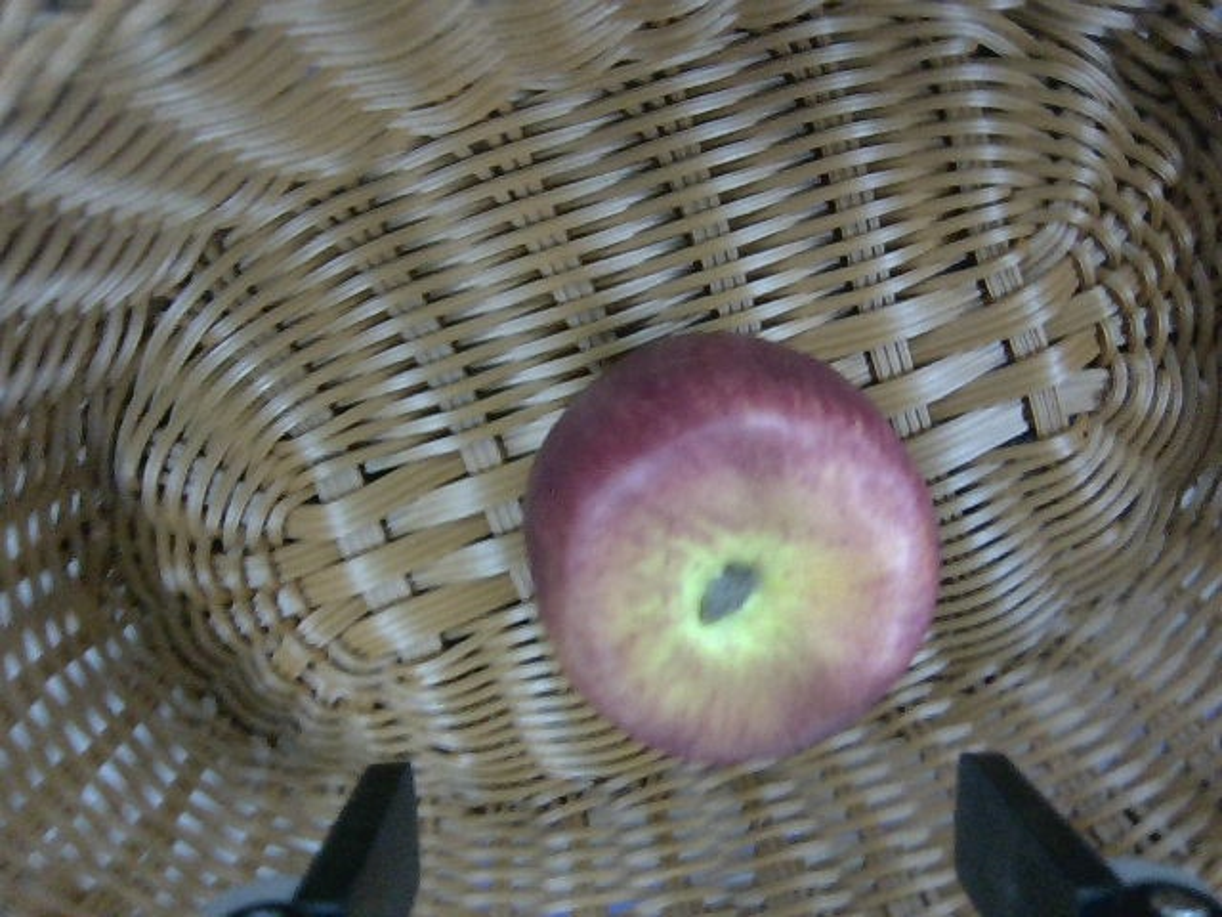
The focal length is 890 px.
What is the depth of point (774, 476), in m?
0.138
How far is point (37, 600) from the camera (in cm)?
18.9
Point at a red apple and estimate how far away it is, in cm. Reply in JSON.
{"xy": [732, 526], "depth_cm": 14.0}
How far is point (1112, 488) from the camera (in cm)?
22.2
